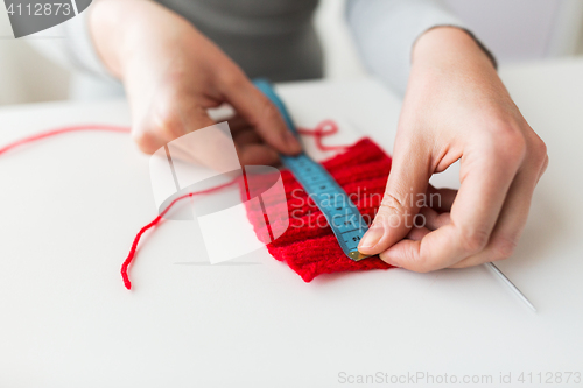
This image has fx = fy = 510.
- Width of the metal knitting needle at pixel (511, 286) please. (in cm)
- 0.3 centimetres
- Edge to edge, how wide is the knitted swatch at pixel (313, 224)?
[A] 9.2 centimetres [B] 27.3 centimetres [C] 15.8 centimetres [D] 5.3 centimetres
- [A] 9.2 centimetres
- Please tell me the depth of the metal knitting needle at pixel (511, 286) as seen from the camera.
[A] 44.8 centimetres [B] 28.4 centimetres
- [B] 28.4 centimetres
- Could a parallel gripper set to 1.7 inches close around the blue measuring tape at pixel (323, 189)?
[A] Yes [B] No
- [A] Yes
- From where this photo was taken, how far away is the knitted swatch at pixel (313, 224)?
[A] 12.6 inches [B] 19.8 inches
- [A] 12.6 inches
